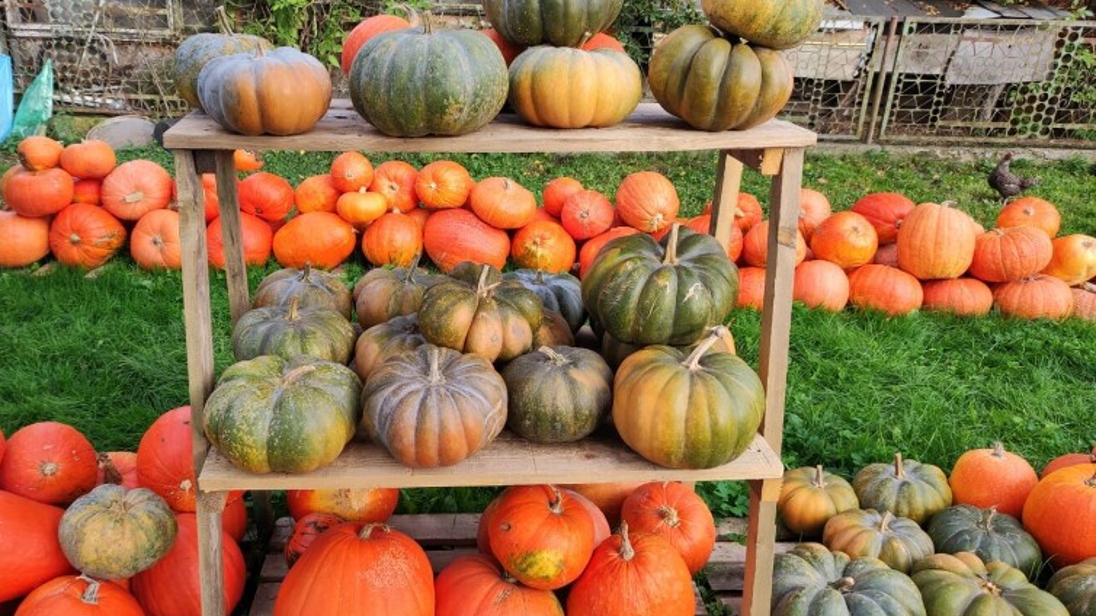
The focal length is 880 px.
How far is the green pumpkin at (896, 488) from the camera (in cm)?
324.0
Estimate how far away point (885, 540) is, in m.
2.97
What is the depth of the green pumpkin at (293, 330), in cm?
263.3
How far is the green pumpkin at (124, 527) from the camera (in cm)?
257.6
